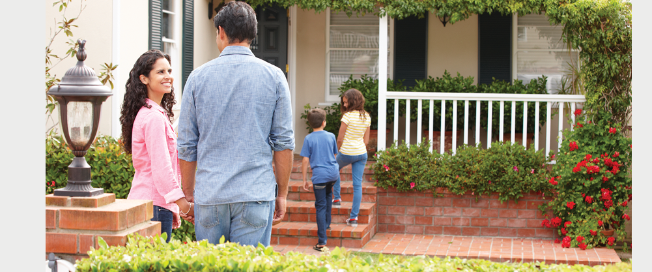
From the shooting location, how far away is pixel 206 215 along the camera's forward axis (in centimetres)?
275

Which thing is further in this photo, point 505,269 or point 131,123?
point 131,123

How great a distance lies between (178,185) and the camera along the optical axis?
305cm

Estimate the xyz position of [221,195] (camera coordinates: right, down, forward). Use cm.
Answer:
(-46, 26, 269)

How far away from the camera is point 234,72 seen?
269 centimetres

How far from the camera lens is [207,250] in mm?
2473

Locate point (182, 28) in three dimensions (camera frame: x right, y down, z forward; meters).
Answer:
(-1.86, -1.39, 7.92)

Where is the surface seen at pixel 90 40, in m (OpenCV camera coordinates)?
(-2.53, -1.02, 6.61)

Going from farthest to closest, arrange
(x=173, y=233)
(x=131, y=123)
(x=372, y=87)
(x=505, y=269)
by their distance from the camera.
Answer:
1. (x=372, y=87)
2. (x=173, y=233)
3. (x=131, y=123)
4. (x=505, y=269)

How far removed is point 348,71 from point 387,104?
123 cm

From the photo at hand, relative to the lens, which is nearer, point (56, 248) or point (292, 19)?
point (56, 248)

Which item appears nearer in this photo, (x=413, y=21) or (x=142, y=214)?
(x=142, y=214)

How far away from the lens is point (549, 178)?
6.79m

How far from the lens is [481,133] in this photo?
30.6 feet

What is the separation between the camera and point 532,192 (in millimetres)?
6977

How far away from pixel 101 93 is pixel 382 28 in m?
5.12

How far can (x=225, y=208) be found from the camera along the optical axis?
2720mm

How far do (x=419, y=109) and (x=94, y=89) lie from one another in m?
5.12

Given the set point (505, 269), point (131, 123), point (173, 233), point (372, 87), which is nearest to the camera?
point (505, 269)

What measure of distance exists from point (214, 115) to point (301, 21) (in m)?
7.33

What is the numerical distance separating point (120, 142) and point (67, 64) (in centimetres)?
122

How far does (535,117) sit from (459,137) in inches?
52.0

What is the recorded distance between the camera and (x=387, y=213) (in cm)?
728
